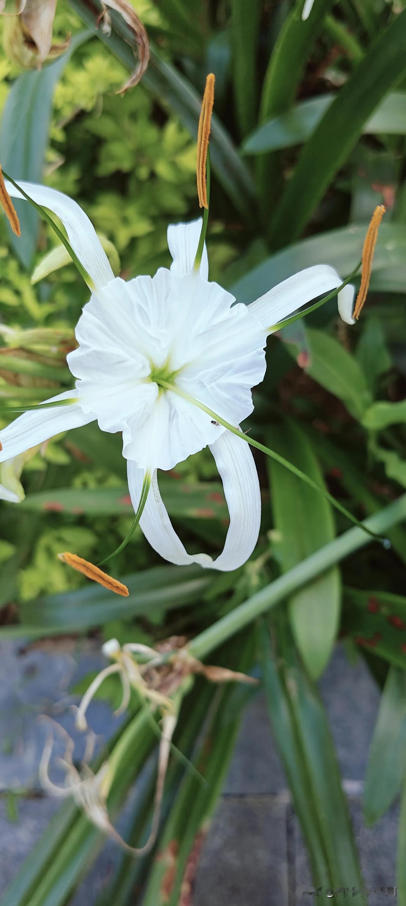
### Give the depth of the dried curled leaf @ column 222, row 674 relative to the camera.
roughly 0.368 m

### Checking: how far is the yellow-orange anther @ column 204, row 139 from my camera right now?
roughly 0.214 m

### Is the long green leaf blade @ column 302, row 542 more remote from the camera than the drooping white petal loop @ column 236, row 504?
yes

### How far would I have to move to get from the spot at pixel column 321, row 621 to the drooping white petal loop @ column 236, row 504 in a straight line?
roughly 0.188 m

### Estimate how far from the lens the spot at pixel column 321, row 621 is.
roughly 0.393 m

### please estimate depth for the spot at pixel column 386, row 737
roughly 0.439 m

### Depth to the spot at pixel column 161, row 300, please.
roughly 0.236 m

### If I'm looking through this camera, how far away is the spot at pixel column 186, row 300?
roughly 0.233 m

